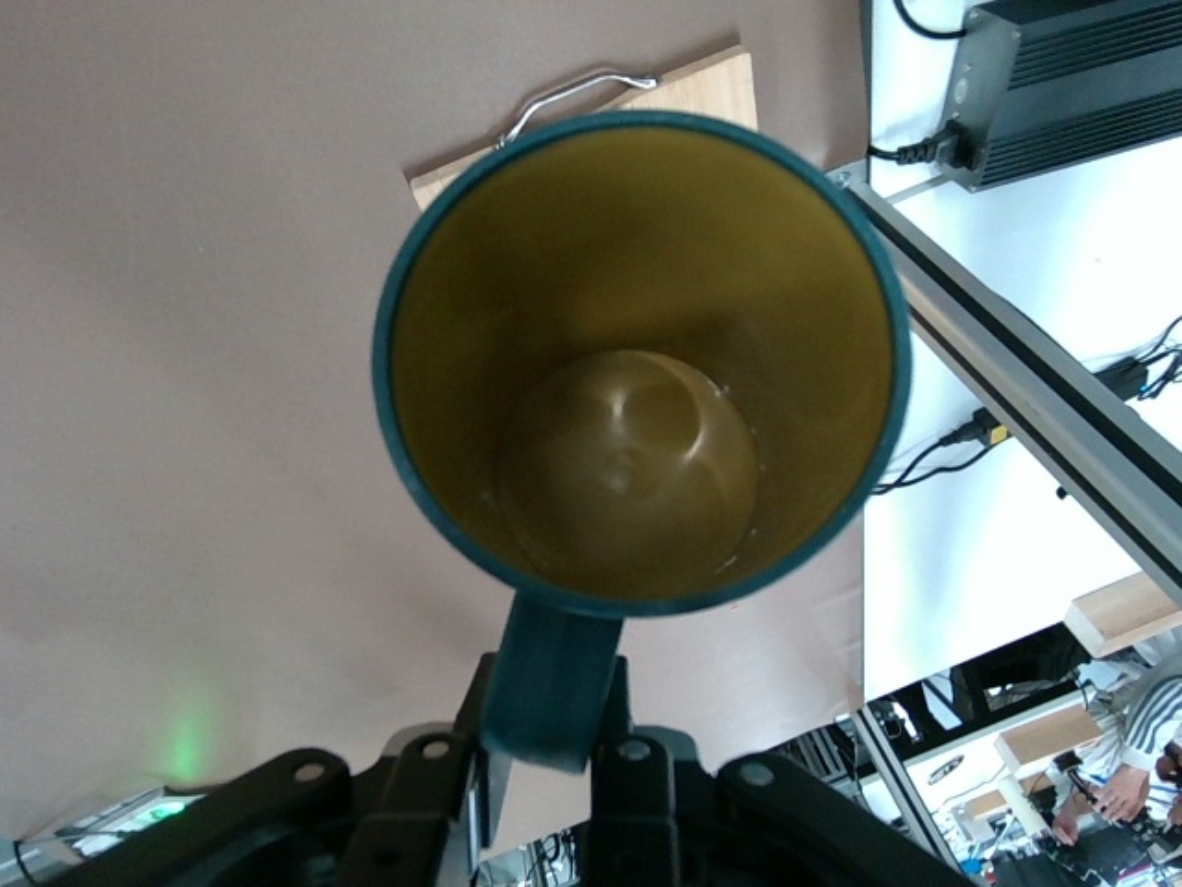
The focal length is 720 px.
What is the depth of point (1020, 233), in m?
0.68
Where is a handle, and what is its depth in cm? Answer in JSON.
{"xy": [556, 660], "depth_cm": 12.6}
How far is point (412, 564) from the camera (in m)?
0.76
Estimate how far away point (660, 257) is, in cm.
14.1
